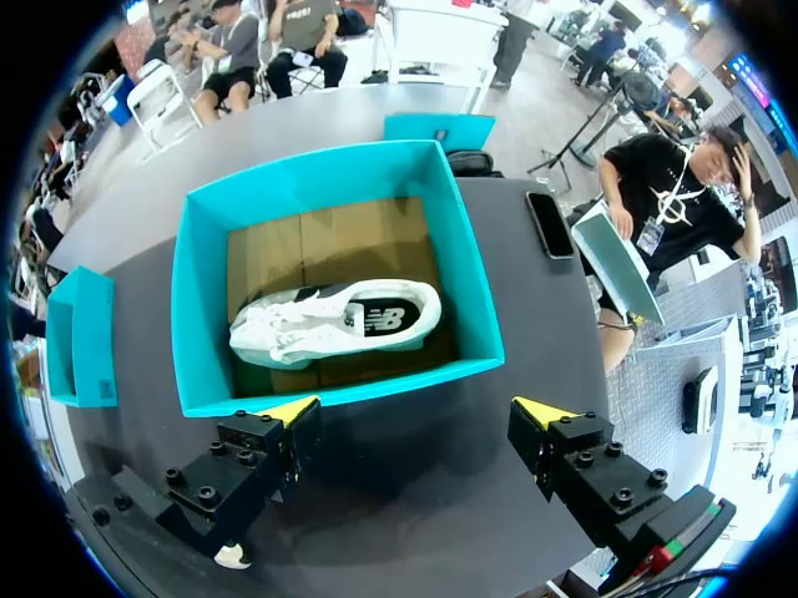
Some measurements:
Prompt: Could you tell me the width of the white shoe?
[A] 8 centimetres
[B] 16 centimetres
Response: A

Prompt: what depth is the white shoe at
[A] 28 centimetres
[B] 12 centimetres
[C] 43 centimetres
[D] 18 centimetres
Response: A

